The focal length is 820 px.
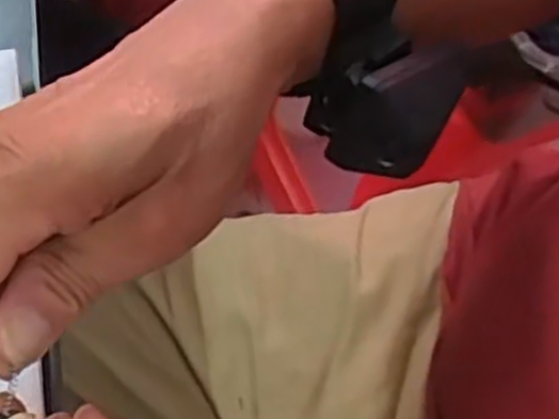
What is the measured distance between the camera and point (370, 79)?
0.29 meters

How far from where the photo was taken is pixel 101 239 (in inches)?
8.98

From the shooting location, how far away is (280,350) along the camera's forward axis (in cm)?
47.4

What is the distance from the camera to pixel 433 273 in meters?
0.47

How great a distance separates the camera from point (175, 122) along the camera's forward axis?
0.23 metres

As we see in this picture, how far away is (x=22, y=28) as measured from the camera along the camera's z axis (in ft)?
1.24

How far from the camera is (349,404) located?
45.0 centimetres

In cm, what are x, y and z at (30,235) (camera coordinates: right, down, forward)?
(-6.6, 0.7, 21.2)

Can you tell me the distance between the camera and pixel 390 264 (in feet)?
1.56

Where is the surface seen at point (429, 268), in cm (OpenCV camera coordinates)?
(7.6, 3.2, 47.5)

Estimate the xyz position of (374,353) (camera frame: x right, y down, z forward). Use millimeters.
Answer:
(47, 76, 457)

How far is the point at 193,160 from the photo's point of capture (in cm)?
23.6
